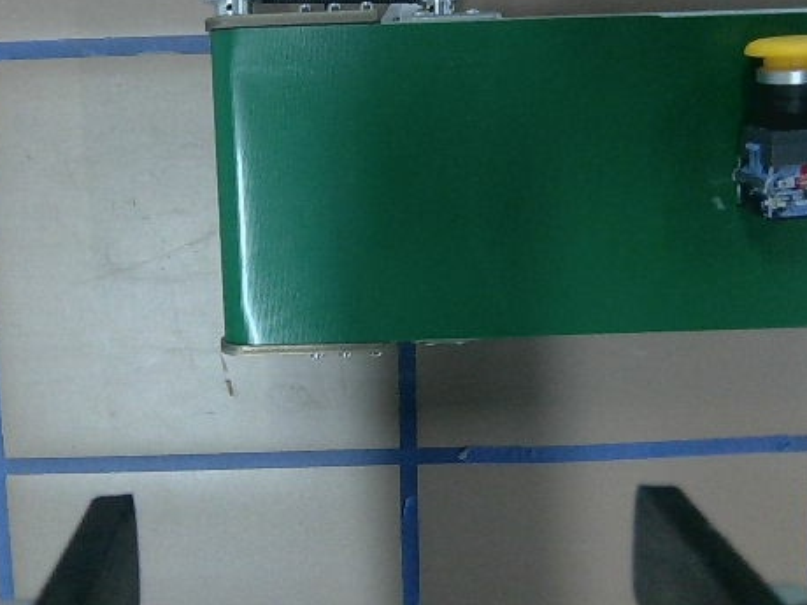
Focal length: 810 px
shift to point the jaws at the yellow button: Right: 193 mm and up: 108 mm
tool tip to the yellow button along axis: 216 mm
